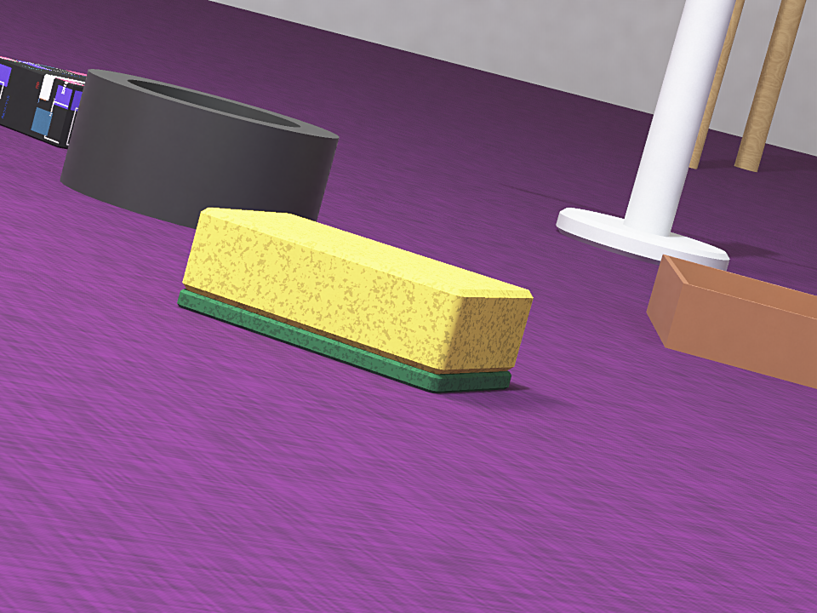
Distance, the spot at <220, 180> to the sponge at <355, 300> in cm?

roughly 27.3 centimeters

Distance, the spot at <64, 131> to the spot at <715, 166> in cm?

roughly 192.8 centimeters

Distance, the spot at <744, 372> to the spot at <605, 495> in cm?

roughly 41.1 centimeters

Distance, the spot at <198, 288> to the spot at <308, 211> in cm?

roughly 27.6 centimeters

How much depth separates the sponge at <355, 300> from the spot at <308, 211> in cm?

roughly 29.5 centimeters

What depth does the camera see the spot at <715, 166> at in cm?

roughly 319.5 centimeters

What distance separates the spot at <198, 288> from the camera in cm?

roughly 91.5 centimeters

